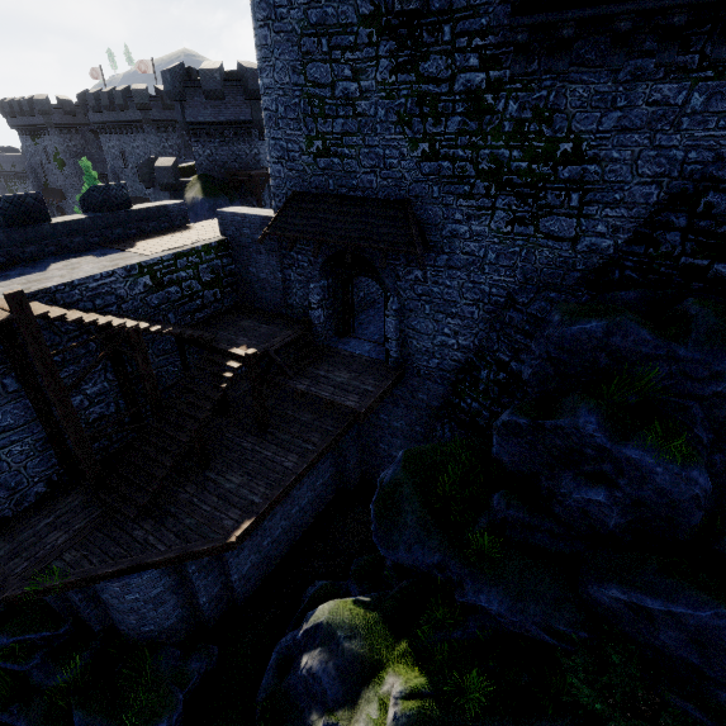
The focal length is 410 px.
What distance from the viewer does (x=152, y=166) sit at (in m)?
31.8

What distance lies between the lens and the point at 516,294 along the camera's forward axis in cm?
1115

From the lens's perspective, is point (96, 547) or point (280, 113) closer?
point (96, 547)

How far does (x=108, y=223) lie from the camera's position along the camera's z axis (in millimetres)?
15158

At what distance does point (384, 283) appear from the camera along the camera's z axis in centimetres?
1421

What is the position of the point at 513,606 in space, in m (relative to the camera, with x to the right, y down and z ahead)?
(3.23, 5.19, 8.87)

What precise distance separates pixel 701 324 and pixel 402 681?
9454 millimetres

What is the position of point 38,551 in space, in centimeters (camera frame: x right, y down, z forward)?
(-855, 497, 1084)

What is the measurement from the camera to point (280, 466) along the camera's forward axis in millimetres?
13386

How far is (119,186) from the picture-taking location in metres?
15.4

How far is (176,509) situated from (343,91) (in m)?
12.9

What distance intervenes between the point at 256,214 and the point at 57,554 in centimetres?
1186

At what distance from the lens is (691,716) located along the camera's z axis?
7.21 meters

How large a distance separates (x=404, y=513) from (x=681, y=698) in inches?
235

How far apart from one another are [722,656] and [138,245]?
18.8m

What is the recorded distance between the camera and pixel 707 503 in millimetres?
8364

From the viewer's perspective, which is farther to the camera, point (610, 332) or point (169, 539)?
point (169, 539)

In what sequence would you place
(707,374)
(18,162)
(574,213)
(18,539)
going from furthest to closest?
1. (18,162)
2. (18,539)
3. (574,213)
4. (707,374)

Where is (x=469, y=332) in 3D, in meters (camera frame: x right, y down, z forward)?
(3.30, -0.96, 12.53)

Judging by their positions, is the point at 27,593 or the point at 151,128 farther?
the point at 151,128

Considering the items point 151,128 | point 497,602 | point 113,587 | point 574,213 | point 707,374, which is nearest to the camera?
point 707,374

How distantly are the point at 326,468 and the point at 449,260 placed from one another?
931 cm

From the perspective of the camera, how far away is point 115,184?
15.3m
